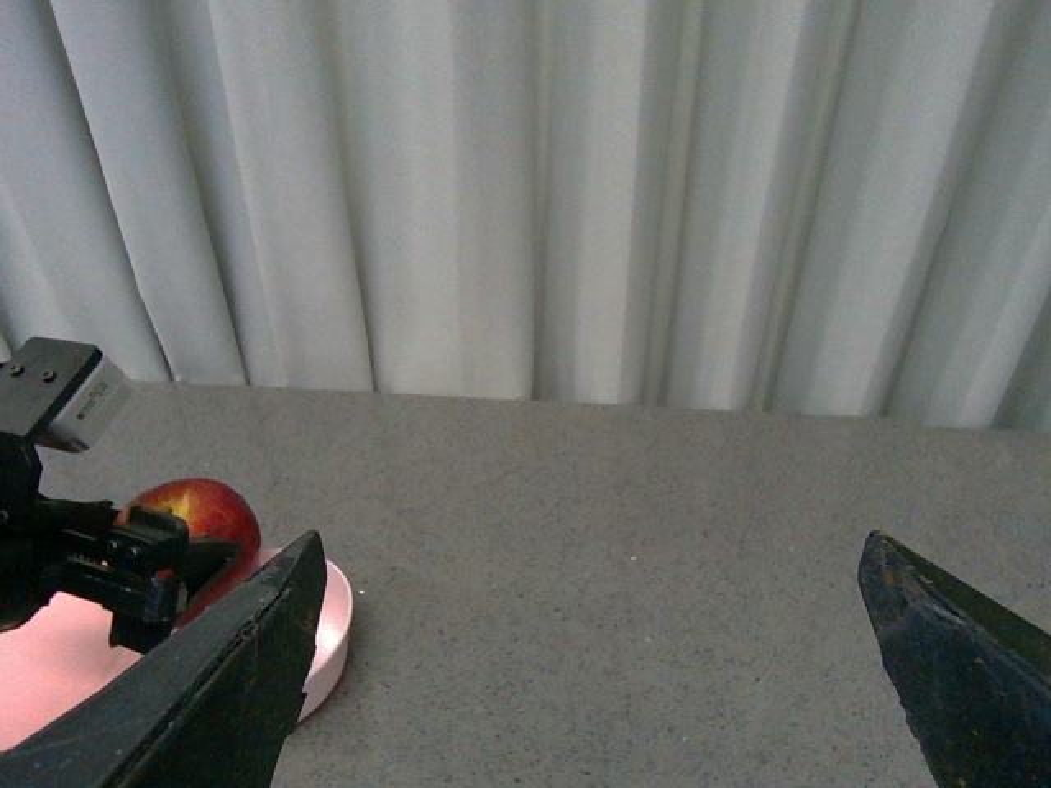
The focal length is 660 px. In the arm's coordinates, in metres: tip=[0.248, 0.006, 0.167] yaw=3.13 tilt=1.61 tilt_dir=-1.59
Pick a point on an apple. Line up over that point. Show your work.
Apple: pixel (201, 509)
Spot straight below the gripper: below the picture
Gap right in the picture: about -0.190 m
Gap up in the picture: about 0.211 m
Picture right, in the arm's axes = (cos(yaw), sin(yaw)) = (cos(3.13), sin(3.13)) = (-1.000, 0.012)
Picture up, in the arm's axes = (-sin(yaw), cos(yaw)) = (-0.012, -1.000)
Move = gap right * picture right + gap up * picture up = -0.190 * (-1.000, 0.012) + 0.211 * (-0.012, -1.000) = (0.187, -0.213) m
Target = tip + move = (0.248, 0.006) + (0.187, -0.213) = (0.435, -0.207) m
Length of the move = sqrt(0.187^2 + (-0.213)^2) = 0.283 m
Lined up to begin with (within 0.02 m)? 0.283 >= 0.02, so no
